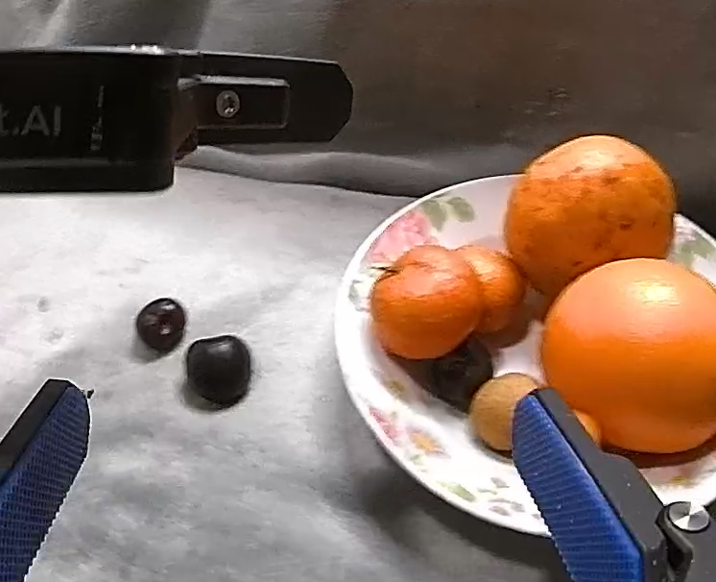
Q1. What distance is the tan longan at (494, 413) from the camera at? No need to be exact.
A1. approximately 19 centimetres

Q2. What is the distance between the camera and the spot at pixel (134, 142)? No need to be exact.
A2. approximately 7 centimetres

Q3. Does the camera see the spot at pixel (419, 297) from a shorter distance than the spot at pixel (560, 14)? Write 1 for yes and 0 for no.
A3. 1

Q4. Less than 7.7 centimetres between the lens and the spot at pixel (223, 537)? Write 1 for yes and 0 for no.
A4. 0

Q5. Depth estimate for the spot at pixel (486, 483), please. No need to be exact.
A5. approximately 18 centimetres

